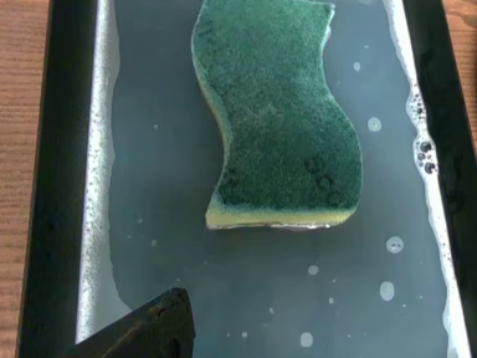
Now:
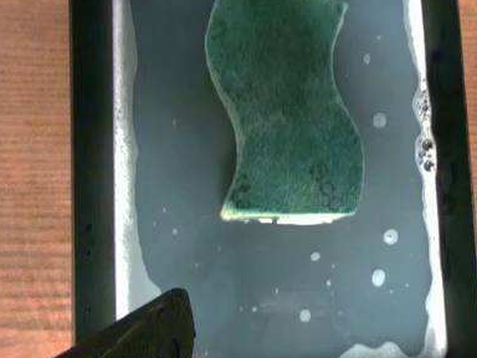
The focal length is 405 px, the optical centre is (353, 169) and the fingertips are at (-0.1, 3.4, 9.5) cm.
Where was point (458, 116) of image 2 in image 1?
[455, 108]
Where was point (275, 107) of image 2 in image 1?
[265, 100]
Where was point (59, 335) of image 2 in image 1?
out of view
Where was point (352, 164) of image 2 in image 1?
[349, 158]
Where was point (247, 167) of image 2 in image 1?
[236, 161]
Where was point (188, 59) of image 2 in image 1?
[172, 66]
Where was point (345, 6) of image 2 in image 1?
[333, 8]
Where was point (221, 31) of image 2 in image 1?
[208, 29]
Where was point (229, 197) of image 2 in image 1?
[216, 192]
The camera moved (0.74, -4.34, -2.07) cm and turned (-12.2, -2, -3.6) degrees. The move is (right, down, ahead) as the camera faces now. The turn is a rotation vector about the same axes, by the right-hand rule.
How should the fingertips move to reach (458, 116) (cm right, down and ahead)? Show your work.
In image 1: (455, 108)
Lens distortion: small
Without the rotation = (455, 108) rotated by (12.2, 2, 3.6) degrees = (483, 22)
Shift in y = 22 - 116 = -94 px
Pixels from centre = 22 - 169 = -147 px
Depth = (focal length * move down - pixels from centre * move ahead) / shift = (405 * (-4.34) - (-147) * (-2.07)) / (-94) = (-1757.7 - 304.29) / (-94) = -2061.99 / (-94) = 21.9 cm
Right of the camera = (x - centre x) * depth / focal length = (458 - 353) * 21.9 / 405 = 5.7 cm
Down from the camera = (y - centre y) * depth / focal length = (116 - 169) * 21.9 / 405 = -2.9 cm
Offset = (right, down, depth) - fingertips = (5.7, -2.9, 21.9) - (-0.1, 3.4, 9.5) = (5.8, -6.3, 12.4) cm
Between the fingers? no
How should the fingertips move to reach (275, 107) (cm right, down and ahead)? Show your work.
In image 1: (265, 100)
Lens distortion: small
Without the rotation = (265, 100) rotated by (12.2, 2, 3.6) degrees = (282, 2)
Shift in y = 2 - 107 = -105 px
Pixels from centre = 2 - 169 = -167 px
Depth = (focal length * move down - pixels from centre * move ahead) / shift = (405 * (-4.34) - (-167) * (-2.07)) / (-105) = (-1757.7 - 345.69) / (-105) = -2103.39 / (-105) = 20.0 cm
Right of the camera = (x - centre x) * depth / focal length = (275 - 353) * 20.0 / 405 = -3.9 cm
Down from the camera = (y - centre y) * depth / focal length = (107 - 169) * 20.0 / 405 = -3.1 cm
Offset = (right, down, depth) - fingertips = (-3.9, -3.1, 20.0) - (-0.1, 3.4, 9.5) = (-3.8, -6.5, 10.5) cm
Between the fingers? no
